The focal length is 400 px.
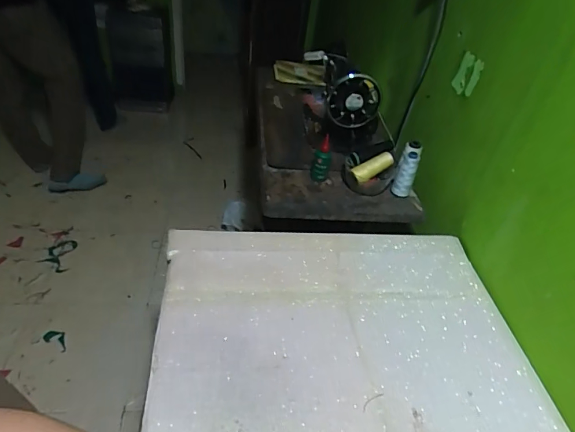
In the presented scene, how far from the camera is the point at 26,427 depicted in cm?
32.0

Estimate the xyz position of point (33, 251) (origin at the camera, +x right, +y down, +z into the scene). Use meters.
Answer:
(-1.026, 0.144, 1.629)

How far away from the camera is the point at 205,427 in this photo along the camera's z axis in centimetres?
53.0

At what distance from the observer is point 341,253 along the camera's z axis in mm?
804

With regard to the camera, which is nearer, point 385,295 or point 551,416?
point 551,416

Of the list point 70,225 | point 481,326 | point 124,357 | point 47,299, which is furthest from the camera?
point 70,225

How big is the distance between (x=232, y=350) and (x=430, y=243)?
1.544ft

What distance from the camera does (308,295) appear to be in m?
0.721

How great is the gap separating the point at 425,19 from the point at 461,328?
79.2 centimetres

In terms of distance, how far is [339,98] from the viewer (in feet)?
3.094

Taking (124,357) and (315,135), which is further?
(124,357)

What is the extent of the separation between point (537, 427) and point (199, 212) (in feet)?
5.308

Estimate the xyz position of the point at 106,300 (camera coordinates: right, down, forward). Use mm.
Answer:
(-698, 325, 1556)

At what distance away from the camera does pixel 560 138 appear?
62.0cm

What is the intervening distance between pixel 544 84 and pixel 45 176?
79.78 inches

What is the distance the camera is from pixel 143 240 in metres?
1.826

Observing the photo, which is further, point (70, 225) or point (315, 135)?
point (70, 225)

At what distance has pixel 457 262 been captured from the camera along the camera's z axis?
805mm

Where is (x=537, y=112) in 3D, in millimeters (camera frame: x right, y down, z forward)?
(412, -170, 664)

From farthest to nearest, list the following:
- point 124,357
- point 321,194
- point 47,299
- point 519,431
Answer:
point 47,299, point 124,357, point 321,194, point 519,431

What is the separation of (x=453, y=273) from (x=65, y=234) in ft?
5.170

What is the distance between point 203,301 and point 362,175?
1.588ft

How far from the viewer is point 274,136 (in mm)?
1205
